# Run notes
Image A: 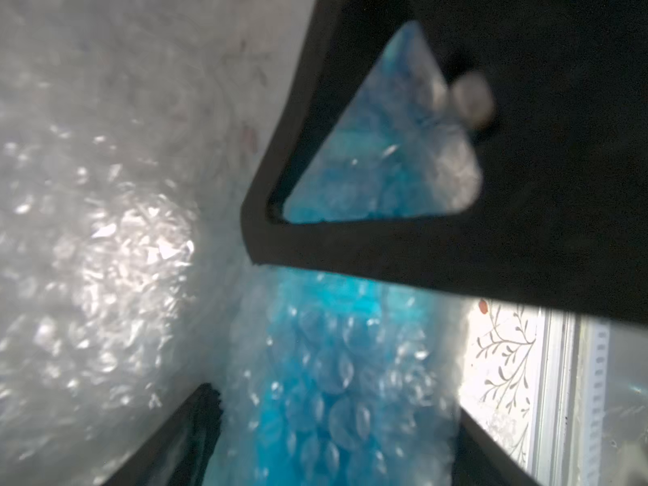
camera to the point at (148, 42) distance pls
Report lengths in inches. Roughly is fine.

3

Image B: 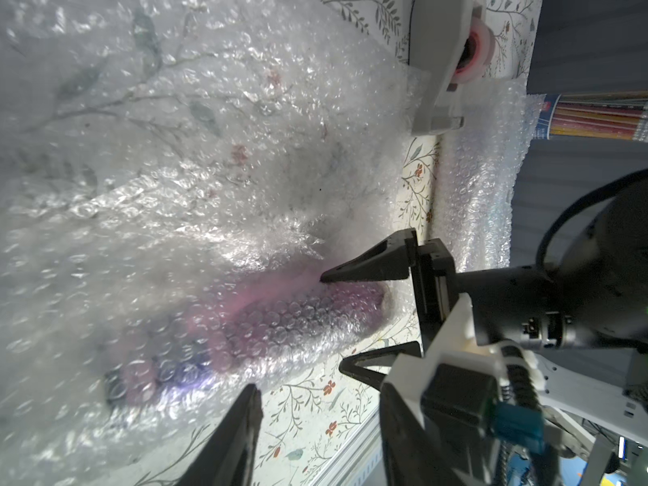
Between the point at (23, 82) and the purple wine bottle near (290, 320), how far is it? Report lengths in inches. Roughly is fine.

7

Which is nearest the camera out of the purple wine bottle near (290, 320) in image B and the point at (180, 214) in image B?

point at (180, 214) in image B

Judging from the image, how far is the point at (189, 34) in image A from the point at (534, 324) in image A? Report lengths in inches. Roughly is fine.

10

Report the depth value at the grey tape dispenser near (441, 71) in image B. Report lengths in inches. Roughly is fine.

10

